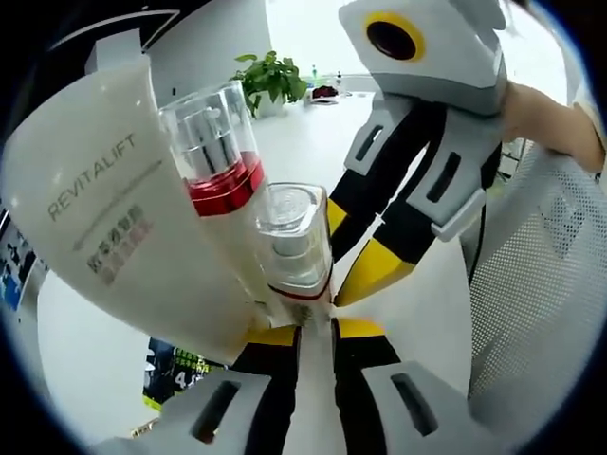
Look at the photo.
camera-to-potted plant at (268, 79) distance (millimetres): 650
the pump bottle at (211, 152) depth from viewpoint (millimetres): 67
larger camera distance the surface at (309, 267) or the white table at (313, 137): white table at (313, 137)
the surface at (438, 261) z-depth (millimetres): 176
